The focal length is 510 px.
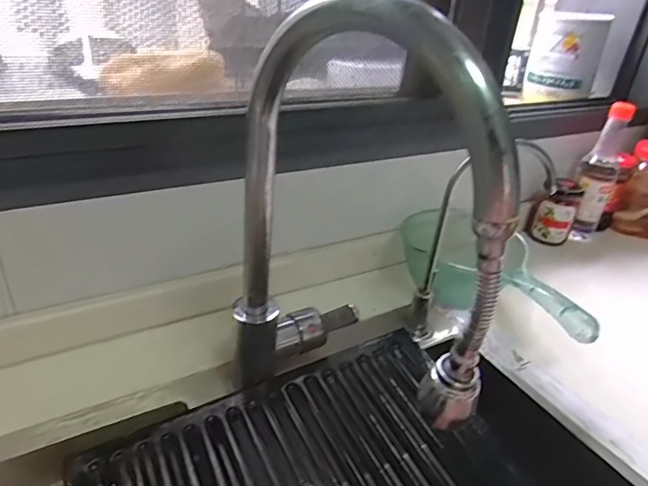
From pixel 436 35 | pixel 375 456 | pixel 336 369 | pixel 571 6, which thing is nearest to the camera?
pixel 436 35

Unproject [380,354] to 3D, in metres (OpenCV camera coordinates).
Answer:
(0.059, 0.117, 0.528)

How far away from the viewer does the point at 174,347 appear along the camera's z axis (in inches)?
22.88

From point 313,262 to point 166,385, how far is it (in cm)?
25.6

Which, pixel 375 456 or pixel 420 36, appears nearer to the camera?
pixel 420 36

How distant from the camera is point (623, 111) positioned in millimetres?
728

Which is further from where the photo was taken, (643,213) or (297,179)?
(643,213)

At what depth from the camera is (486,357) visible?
597mm

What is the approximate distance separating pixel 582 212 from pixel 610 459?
0.45m

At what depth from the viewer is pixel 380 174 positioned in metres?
0.64

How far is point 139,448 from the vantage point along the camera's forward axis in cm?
44.0

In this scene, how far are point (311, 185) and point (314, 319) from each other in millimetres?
216

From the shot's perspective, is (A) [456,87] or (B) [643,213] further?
(B) [643,213]

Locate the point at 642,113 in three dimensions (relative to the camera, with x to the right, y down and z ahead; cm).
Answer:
(57.3, -23.2, 90.5)

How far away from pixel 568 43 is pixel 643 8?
0.13m

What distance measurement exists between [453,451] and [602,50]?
2.631 feet

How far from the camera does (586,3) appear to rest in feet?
3.14

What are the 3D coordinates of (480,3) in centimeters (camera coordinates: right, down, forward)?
(19.8, -30.3, 64.5)

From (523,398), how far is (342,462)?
241mm

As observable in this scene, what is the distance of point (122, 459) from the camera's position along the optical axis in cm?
43.3

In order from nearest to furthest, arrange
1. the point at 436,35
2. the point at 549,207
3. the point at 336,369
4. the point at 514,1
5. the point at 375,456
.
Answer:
the point at 436,35
the point at 375,456
the point at 336,369
the point at 514,1
the point at 549,207

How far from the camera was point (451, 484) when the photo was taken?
41.3cm

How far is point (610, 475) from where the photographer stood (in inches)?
18.84
